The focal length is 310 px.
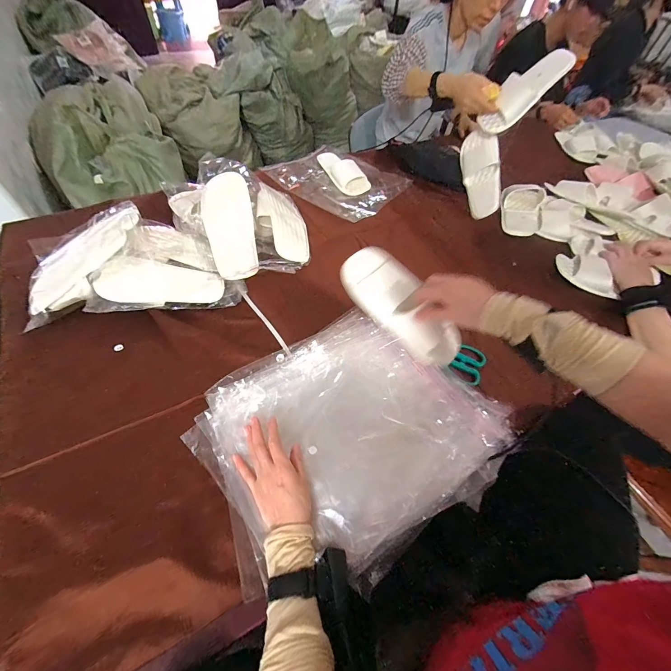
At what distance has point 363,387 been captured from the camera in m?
0.560

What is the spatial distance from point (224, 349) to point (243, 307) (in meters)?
0.101

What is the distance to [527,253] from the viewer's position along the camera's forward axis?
2.668ft

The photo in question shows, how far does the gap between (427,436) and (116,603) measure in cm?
47.3

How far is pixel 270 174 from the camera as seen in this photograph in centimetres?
91.8

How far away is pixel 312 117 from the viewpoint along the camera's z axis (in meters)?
2.073

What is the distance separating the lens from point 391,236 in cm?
83.7

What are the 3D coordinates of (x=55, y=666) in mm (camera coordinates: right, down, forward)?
(-322, 382, 355)

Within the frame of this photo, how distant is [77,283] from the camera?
58.0 centimetres

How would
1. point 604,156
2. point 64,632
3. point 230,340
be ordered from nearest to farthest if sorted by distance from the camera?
point 64,632 < point 230,340 < point 604,156

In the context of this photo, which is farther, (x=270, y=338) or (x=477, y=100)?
(x=477, y=100)

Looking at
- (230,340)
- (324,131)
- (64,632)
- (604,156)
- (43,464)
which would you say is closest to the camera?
(64,632)

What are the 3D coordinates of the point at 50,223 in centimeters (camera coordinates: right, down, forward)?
(-70.1, -27.6, 75.8)

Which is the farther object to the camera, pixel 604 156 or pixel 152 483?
pixel 604 156

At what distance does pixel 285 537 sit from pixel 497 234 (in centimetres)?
89.4

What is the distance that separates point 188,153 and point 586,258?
5.934ft

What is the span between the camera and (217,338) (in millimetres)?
625

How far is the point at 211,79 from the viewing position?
6.019 ft

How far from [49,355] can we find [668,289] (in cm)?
144.9

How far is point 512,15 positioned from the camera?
1.629 metres

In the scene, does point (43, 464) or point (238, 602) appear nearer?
point (238, 602)

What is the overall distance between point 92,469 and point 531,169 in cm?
172.9

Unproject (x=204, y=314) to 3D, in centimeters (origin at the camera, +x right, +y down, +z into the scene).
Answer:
(-27.2, -4.4, 63.9)
